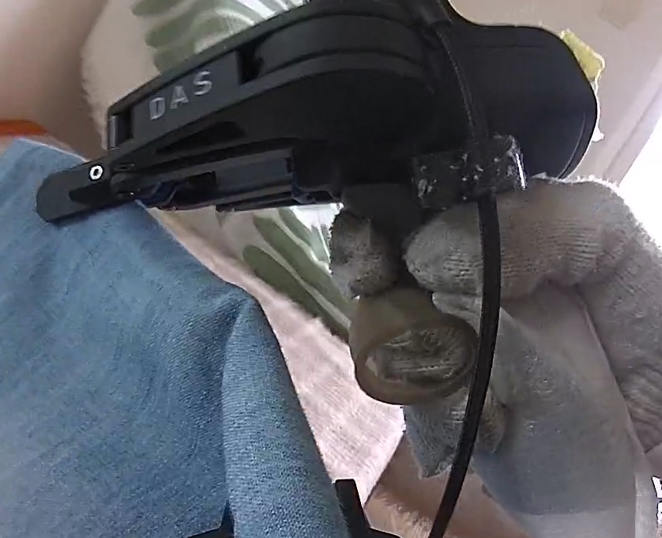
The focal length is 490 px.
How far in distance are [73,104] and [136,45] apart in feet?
0.52

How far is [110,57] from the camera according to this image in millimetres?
498

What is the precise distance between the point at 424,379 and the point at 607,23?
1293 millimetres

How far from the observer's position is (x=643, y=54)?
0.98 meters

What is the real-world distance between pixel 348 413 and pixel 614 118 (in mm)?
1107

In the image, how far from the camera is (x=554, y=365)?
11.6 cm

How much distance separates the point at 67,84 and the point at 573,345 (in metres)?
0.70

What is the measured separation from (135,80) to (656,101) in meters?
1.17

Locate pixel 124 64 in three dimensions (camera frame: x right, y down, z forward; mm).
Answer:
(-240, -261, 521)

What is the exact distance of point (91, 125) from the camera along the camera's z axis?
1.875 ft

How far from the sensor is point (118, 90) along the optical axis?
0.54 metres

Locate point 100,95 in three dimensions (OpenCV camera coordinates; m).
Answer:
(-0.269, -0.223, 0.520)

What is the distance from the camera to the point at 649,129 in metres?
1.02

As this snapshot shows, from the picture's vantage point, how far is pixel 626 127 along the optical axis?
1046 millimetres

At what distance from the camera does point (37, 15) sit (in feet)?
1.58

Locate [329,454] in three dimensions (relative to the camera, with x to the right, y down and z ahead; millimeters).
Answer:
(-1, 126, 317)

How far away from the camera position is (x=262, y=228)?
50.3 cm
